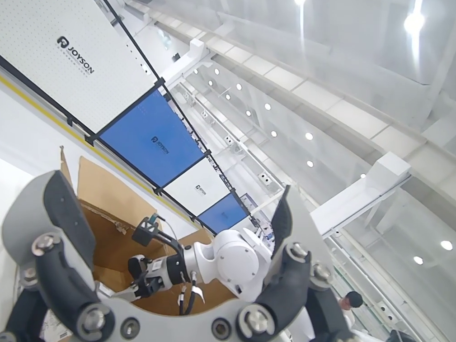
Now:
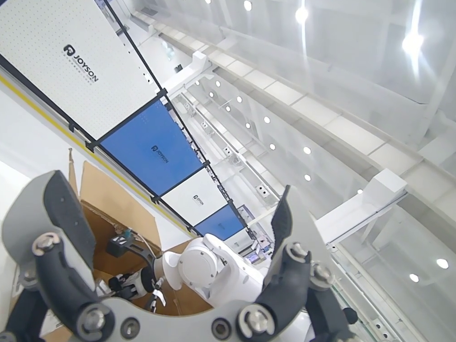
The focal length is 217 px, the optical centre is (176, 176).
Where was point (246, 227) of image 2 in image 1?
[249, 215]
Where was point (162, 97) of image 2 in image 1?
[161, 87]
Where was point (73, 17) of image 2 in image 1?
[65, 7]
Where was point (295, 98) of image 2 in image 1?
[296, 83]
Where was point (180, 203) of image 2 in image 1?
[183, 193]
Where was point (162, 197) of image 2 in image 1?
[165, 188]
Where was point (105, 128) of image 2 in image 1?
[104, 120]
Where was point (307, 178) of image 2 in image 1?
[310, 165]
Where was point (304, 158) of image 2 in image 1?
[306, 144]
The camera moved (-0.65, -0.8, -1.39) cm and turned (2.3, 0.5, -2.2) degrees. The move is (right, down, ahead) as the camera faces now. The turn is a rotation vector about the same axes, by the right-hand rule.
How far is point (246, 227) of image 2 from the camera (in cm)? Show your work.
In image 1: (249, 215)
Lens distortion: small
Corrected for the turn = (249, 215) rotated by (-2.3, -0.5, 2.2) degrees = (246, 227)
Disparity in x = 246 - 246 = 0 px, too small to triangulate
Depth by eye ~ 566.3 cm
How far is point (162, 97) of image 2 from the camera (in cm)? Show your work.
In image 1: (161, 87)
Lens distortion: small
Corrected for the turn = (161, 87) rotated by (-2.3, -0.5, 2.2) degrees = (163, 96)
Disparity in x = 163 - 162 = 1 px, too small to triangulate
Depth by eye ~ 263.2 cm
